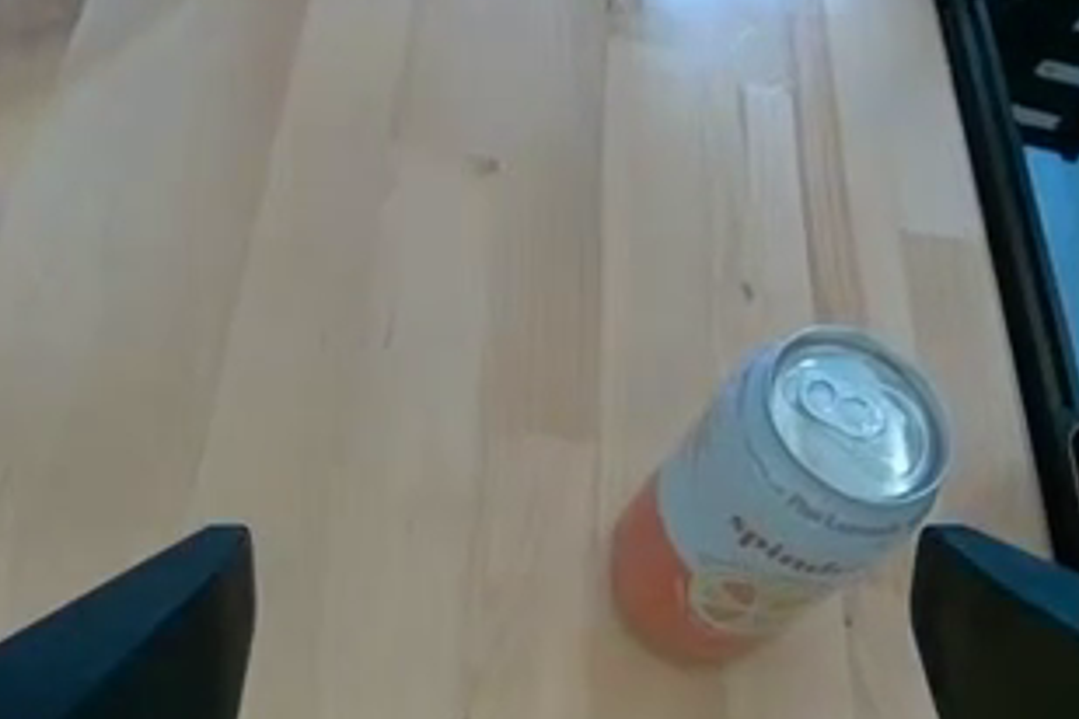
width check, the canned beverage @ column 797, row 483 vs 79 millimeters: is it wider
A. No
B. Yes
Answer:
A
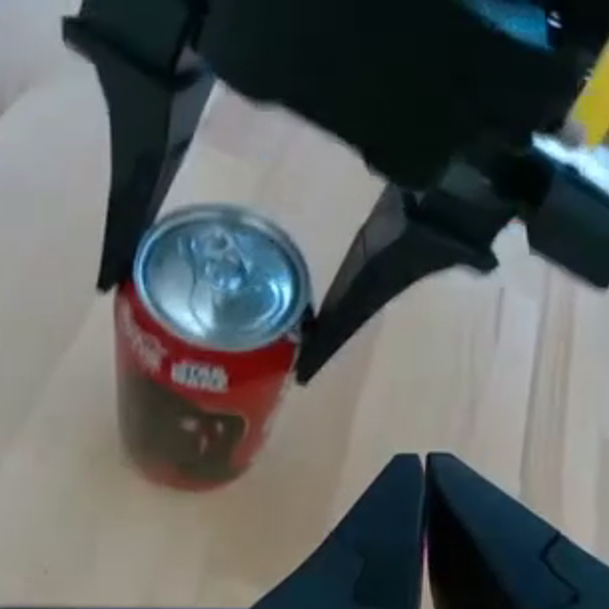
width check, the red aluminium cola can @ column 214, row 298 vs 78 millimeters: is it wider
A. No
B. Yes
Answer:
A
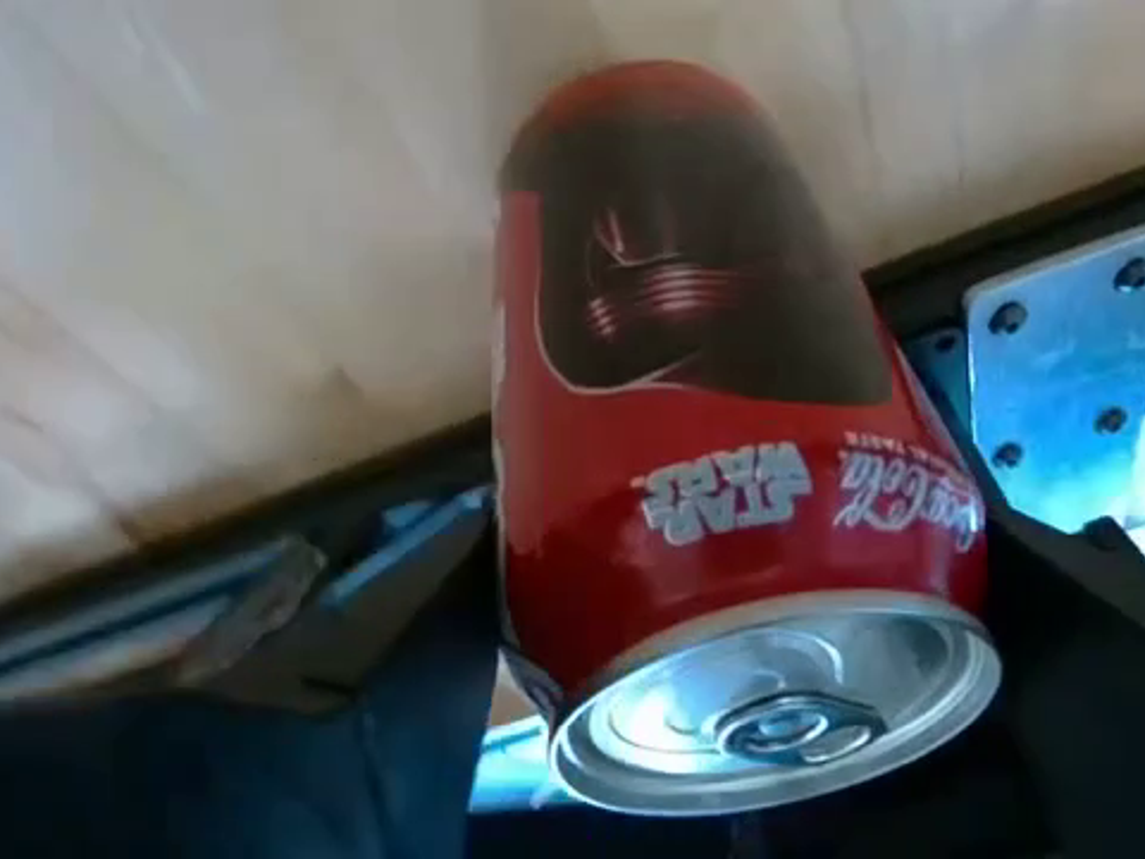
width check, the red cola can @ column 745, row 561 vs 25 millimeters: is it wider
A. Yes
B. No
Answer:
A
